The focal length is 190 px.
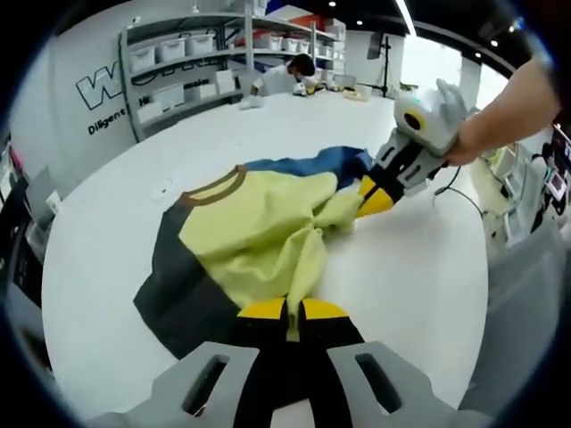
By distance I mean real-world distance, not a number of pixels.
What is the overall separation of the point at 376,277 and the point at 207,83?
300.2 cm

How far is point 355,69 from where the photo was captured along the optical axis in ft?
12.277

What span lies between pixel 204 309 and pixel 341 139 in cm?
50.2

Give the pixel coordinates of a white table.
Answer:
(126,259)

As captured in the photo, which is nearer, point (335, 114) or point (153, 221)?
point (153, 221)

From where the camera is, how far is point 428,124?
0.138 meters

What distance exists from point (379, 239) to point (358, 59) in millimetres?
5585

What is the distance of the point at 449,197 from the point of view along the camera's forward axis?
0.993 ft

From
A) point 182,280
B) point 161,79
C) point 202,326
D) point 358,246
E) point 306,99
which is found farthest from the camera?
point 161,79

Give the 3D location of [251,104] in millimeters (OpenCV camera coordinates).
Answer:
(-186, -533, 804)

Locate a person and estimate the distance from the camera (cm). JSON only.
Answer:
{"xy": [287, 73], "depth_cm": 138.6}

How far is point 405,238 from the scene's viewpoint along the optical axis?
0.771 ft

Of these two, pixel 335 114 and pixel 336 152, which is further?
pixel 335 114

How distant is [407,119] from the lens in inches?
6.27

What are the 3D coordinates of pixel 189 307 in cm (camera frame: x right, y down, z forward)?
(-10.5, 9.8, 16.2)

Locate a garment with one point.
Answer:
[254,237]

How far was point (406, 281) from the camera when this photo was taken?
188 millimetres

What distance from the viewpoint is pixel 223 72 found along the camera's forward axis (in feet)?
5.667

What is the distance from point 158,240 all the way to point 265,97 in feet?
3.792

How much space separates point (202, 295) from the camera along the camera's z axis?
0.571 feet
